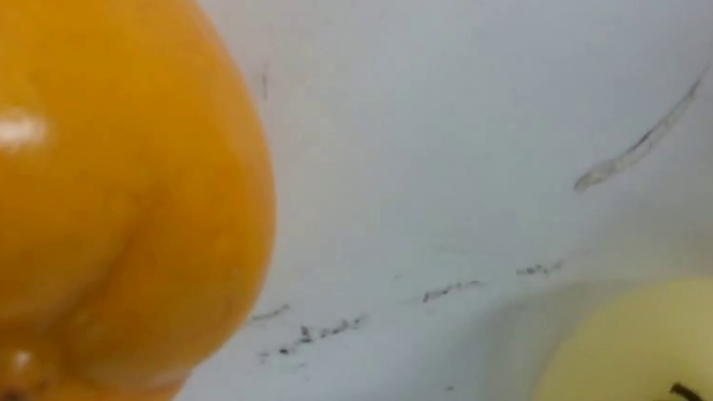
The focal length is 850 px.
Depth to the point at (614, 207), please. (in cm)
Answer:
Roughly 13.7 centimeters.
In three-dimensional space, how far apart are the point at (472, 13) and the point at (564, 371), in cm?
Answer:
Best guess: 5.8 centimeters.
What depth would a depth sensor at the camera report for the point at (472, 13), in cm?
Answer:
Somewhere near 13.5 centimeters.
Measure how far the point at (614, 207) and the point at (113, 190) are from each other. (in cm)
Answer:
8.5 centimeters
Is the point at (113, 190) less than 4.4 centimeters from the camera? (Y/N)
Answer:
N
how far away is the point at (564, 371) from the camera in this shot
(in cm)
Answer:
Around 12.9 centimeters.
The point at (462, 43) vs the point at (145, 150): is the first one nearer the camera? (Y/N)
Answer:
N
Tell me how far it is between the point at (462, 43) and the point at (557, 32). (in cm)
Answer:
That's roughly 1.5 centimeters.
